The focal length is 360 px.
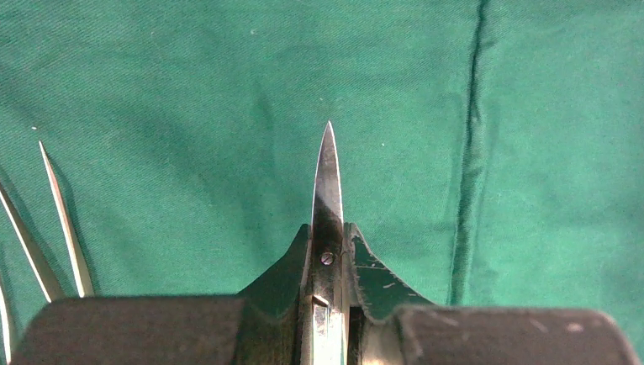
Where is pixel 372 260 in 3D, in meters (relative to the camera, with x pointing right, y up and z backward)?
(0.014, -0.022, -0.102)

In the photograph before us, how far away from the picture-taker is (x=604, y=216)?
0.22m

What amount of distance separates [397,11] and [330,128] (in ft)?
0.17

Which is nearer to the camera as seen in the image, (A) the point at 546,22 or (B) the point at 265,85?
(B) the point at 265,85

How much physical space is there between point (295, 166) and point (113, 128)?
0.226ft

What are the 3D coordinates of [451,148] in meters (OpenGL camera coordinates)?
(0.062, 0.016, -0.173)

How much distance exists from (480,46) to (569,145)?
0.09 m

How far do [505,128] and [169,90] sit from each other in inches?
6.04

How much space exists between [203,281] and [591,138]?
0.22 metres

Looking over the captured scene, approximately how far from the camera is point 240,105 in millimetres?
140

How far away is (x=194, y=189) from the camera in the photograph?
0.15 meters

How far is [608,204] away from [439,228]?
0.12 metres

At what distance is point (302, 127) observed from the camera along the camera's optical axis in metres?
0.15

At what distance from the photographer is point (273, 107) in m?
0.14

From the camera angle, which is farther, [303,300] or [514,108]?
[514,108]

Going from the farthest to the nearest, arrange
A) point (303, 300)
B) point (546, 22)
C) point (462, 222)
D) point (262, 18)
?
point (462, 222)
point (546, 22)
point (262, 18)
point (303, 300)

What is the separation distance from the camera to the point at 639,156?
213mm

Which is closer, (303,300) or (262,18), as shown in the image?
(303,300)

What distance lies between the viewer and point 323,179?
0.14 meters

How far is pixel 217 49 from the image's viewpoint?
0.13m

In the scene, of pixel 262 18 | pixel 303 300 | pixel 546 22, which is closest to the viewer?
pixel 303 300

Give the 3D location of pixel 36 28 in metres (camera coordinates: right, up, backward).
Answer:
(-0.089, 0.048, -0.114)

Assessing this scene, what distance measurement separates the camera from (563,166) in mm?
199
